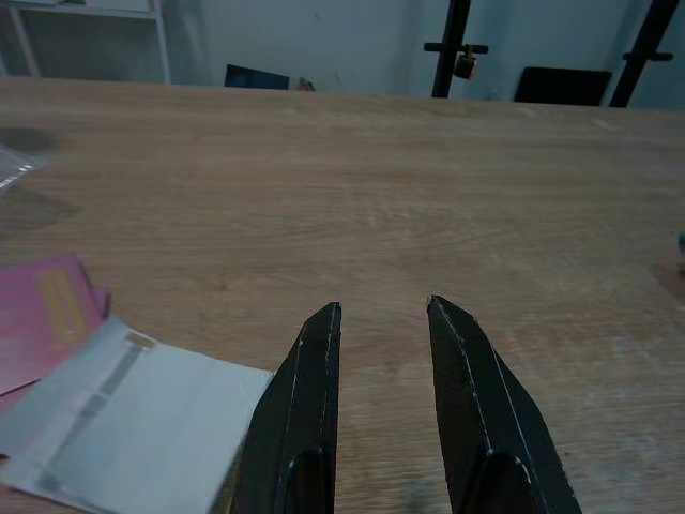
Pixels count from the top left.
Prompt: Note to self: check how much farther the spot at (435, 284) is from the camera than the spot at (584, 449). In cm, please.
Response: 7.8 cm

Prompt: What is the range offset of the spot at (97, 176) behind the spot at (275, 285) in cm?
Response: 8.1 cm

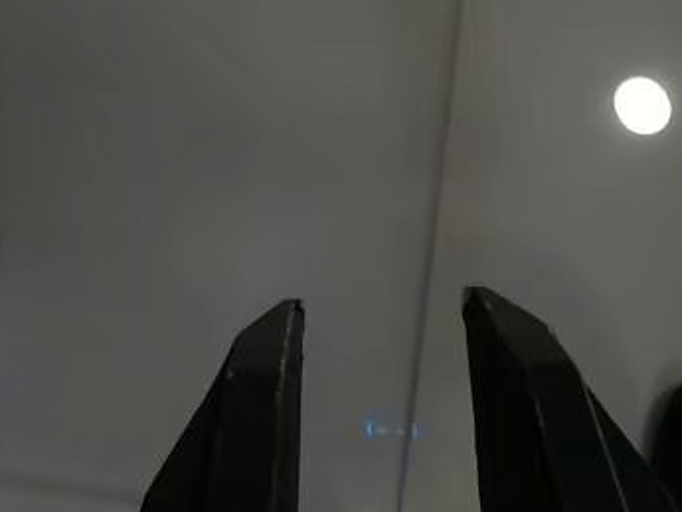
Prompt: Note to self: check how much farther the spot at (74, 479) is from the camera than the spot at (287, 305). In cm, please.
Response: 52.0 cm

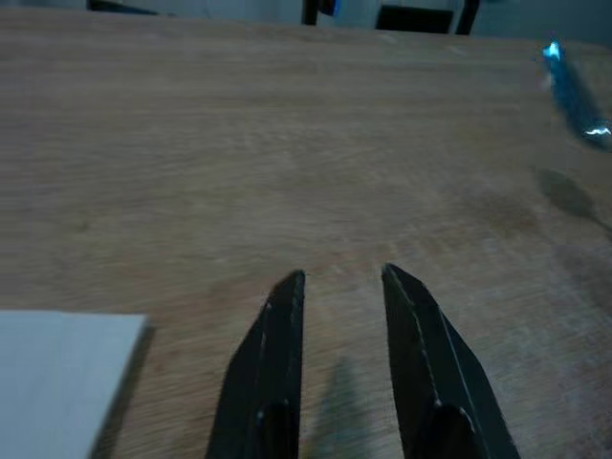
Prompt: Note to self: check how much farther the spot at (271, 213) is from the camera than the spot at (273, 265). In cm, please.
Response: 2.8 cm

